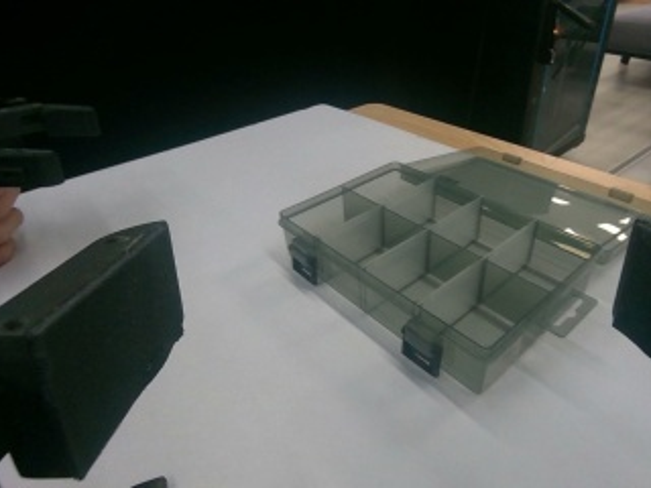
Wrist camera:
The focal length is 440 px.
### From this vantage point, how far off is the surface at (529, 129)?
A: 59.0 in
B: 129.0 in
A

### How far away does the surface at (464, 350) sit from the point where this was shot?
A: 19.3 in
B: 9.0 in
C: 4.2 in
B

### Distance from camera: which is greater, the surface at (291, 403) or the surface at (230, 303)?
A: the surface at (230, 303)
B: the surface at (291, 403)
A

